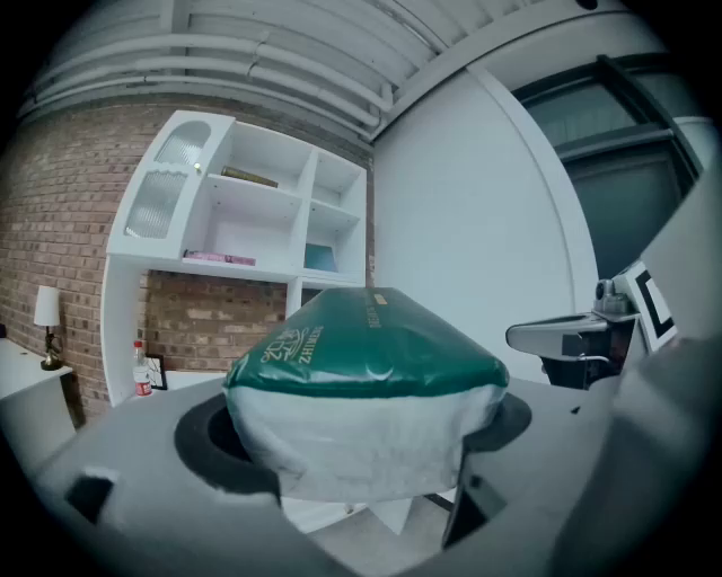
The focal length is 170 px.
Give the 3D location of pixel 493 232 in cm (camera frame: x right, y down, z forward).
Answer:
(60.3, -25.3, 64.8)

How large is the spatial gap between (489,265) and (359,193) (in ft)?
2.431

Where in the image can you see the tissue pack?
[363, 362]

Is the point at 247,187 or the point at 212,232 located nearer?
the point at 247,187

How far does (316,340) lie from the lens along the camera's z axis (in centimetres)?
7.5

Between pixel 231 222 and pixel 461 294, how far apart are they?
1155 mm

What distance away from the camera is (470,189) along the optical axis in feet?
2.382

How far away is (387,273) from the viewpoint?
1.133 meters

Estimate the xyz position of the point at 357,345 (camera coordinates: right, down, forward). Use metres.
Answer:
(-0.002, 0.026, 0.073)

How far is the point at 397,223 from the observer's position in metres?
1.099

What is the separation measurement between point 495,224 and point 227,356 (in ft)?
4.609

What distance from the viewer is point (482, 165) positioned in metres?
0.668

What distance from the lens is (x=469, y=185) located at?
28.74 inches

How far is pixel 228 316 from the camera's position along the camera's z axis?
68.4 cm

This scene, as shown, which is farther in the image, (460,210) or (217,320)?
(460,210)

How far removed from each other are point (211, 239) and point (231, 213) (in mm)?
157

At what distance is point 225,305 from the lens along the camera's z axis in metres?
0.679

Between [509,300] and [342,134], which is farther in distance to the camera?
[342,134]
